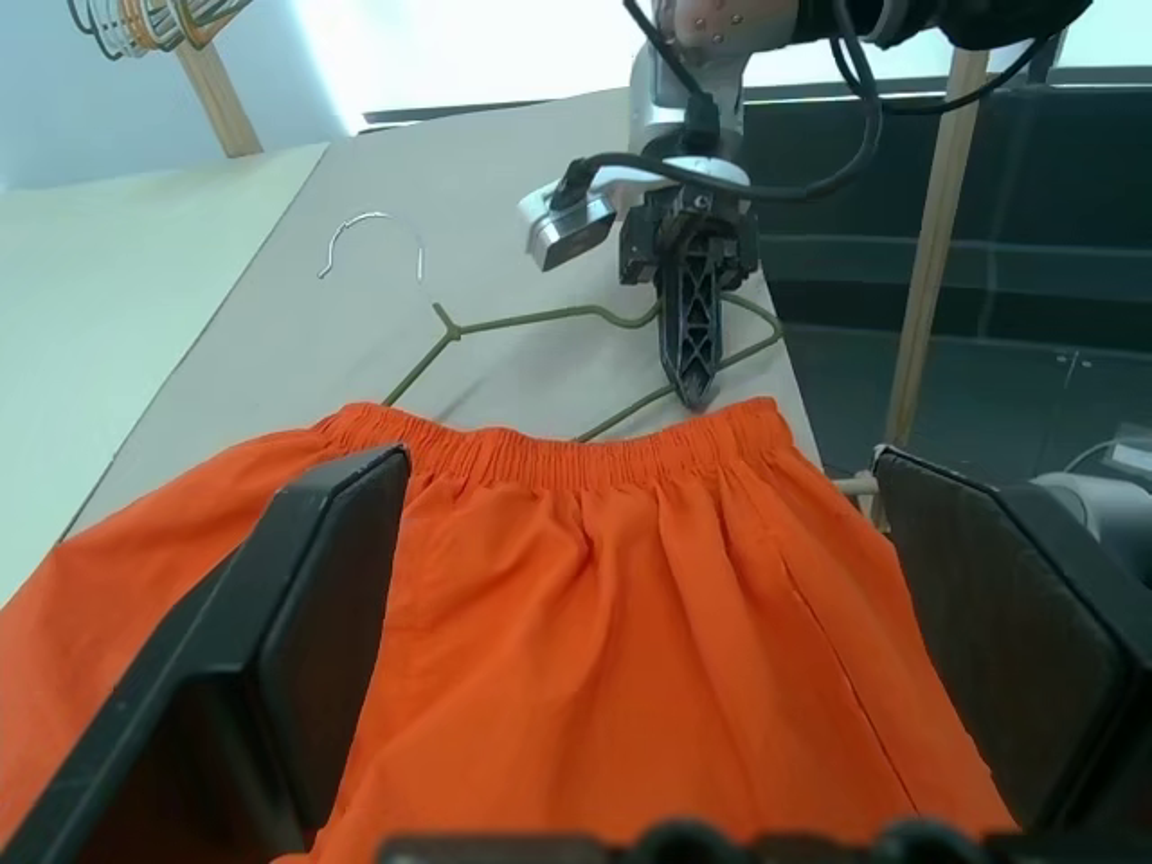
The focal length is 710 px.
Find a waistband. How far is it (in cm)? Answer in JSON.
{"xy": [749, 431], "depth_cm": 31.9}
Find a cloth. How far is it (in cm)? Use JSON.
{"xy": [654, 629], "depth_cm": 25.6}
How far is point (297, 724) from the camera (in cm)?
6.7
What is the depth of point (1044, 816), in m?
0.067
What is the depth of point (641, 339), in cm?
41.6
